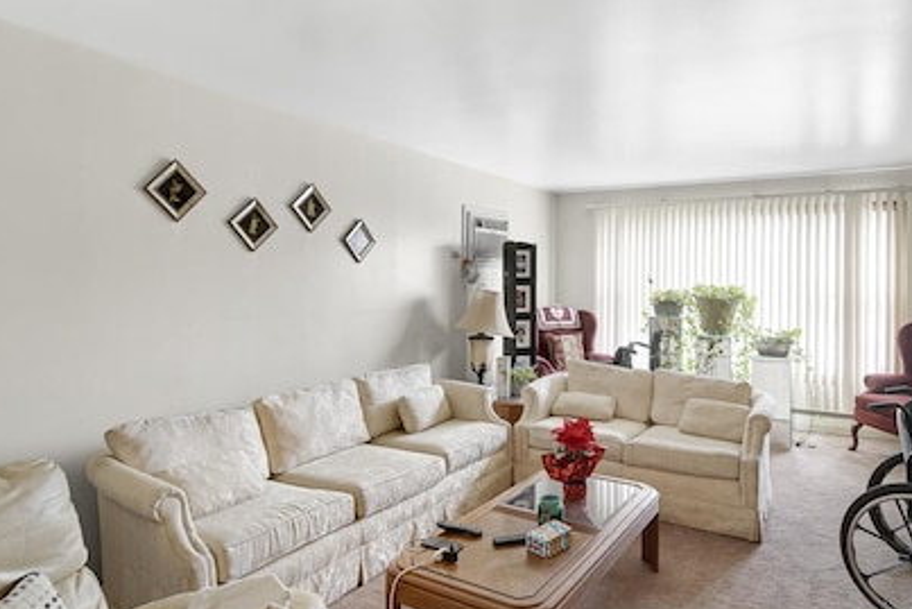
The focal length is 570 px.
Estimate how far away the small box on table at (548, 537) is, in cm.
222.1
